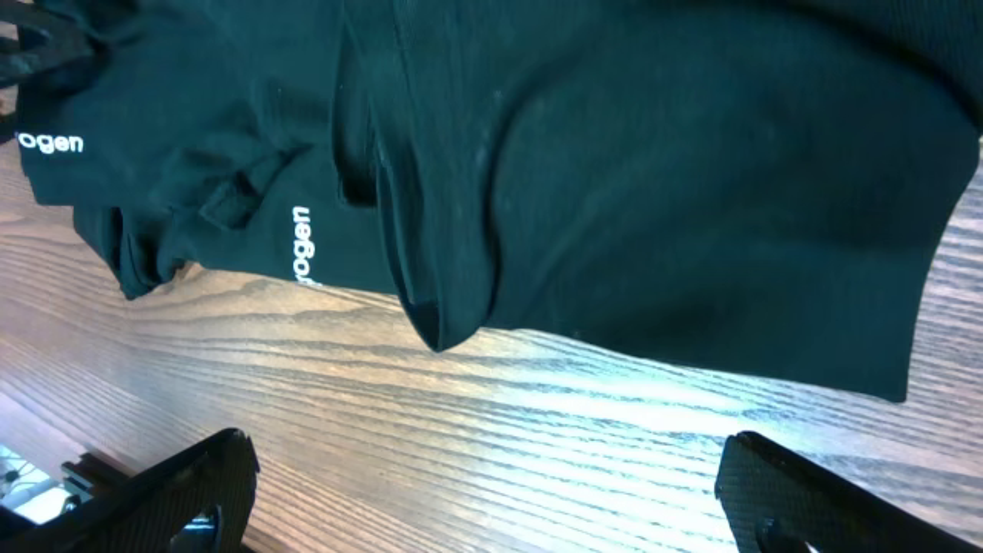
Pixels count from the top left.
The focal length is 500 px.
The lateral offset of the black fabric @ column 653, row 177 from the gripper fingertips is 57 millimeters to the right.
Seen from the wrist camera, the black fabric @ column 653, row 177 sits off the gripper axis vertically, at 30 millimeters up.
Along the gripper's pointing direction, the black fabric @ column 653, row 177 lies ahead of the fingertips by 100 millimeters.
